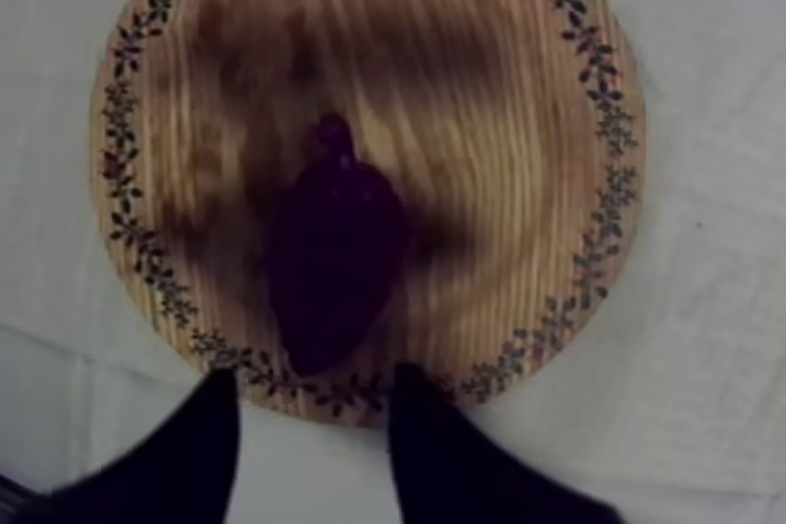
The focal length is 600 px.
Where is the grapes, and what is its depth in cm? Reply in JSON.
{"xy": [336, 262], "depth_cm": 27.0}
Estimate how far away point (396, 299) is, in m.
0.31
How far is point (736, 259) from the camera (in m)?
0.28
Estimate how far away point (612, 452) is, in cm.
31.2
